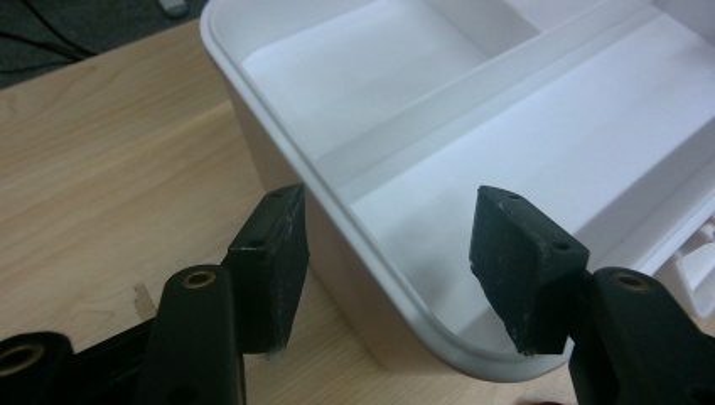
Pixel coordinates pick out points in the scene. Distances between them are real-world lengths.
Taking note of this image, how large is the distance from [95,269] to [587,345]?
243 millimetres

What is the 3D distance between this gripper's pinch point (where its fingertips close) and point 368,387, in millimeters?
122

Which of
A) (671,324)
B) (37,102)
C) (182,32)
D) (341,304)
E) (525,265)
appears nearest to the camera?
(671,324)

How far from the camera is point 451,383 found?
0.20m

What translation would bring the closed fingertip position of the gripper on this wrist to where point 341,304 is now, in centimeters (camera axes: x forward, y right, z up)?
(8.3, -1.8, -4.7)

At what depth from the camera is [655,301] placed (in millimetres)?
62

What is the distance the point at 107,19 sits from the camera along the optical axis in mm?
1148

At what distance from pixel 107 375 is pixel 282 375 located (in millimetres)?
146

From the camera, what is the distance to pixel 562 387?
20.0cm

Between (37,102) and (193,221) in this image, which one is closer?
(193,221)

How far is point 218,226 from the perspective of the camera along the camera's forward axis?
0.23 metres

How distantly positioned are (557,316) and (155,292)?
0.21 metres

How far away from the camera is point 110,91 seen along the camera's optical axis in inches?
10.58

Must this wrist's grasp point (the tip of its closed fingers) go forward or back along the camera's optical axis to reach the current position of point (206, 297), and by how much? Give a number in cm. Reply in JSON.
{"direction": "back", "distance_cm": 5.0}

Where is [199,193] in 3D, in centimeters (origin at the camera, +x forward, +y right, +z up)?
(23.7, -10.2, 0.6)

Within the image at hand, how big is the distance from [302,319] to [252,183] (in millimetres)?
95

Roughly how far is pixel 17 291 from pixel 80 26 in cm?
128.8

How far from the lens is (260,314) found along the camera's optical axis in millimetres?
75

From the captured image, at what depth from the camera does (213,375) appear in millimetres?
49

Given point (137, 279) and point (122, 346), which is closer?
point (122, 346)

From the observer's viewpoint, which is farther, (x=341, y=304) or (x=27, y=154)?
(x=27, y=154)

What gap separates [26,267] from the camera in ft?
0.69

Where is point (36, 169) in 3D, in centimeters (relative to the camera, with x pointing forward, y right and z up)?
(23.7, -21.0, 2.2)

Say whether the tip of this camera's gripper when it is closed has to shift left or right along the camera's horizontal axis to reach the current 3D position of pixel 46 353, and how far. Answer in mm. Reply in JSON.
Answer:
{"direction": "left", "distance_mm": 57}

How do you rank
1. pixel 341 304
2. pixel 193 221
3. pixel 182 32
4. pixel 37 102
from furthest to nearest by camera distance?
pixel 182 32
pixel 37 102
pixel 193 221
pixel 341 304

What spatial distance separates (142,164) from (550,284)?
0.25 metres

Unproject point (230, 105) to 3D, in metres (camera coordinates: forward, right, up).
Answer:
(0.270, -0.094, 0.072)
